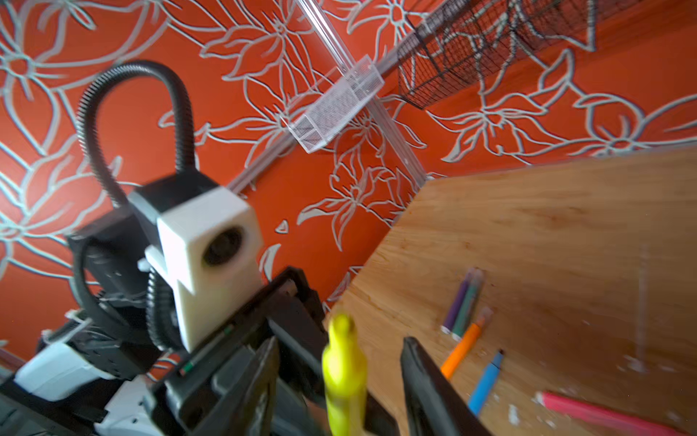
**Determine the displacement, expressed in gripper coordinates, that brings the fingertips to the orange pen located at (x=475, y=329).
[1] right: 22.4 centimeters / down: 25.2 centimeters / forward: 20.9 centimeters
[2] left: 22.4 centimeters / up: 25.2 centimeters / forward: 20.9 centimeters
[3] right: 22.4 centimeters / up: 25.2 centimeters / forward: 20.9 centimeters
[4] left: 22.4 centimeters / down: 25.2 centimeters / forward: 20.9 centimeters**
[1]

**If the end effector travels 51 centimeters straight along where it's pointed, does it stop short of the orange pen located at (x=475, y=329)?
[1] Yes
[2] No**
[2]

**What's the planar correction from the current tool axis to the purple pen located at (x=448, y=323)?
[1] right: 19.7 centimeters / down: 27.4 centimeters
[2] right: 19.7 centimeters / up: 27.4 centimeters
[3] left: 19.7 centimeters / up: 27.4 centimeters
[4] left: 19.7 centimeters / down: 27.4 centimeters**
[1]

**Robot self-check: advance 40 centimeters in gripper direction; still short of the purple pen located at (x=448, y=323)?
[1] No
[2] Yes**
[1]

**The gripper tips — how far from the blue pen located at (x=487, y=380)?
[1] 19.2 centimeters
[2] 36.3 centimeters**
[2]

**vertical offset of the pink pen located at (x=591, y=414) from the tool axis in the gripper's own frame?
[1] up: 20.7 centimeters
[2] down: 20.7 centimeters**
[2]

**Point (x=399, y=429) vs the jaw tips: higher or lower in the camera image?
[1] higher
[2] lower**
[2]

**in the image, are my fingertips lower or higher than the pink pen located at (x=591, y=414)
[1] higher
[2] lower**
[1]

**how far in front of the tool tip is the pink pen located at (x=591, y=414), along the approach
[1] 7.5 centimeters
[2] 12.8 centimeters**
[1]

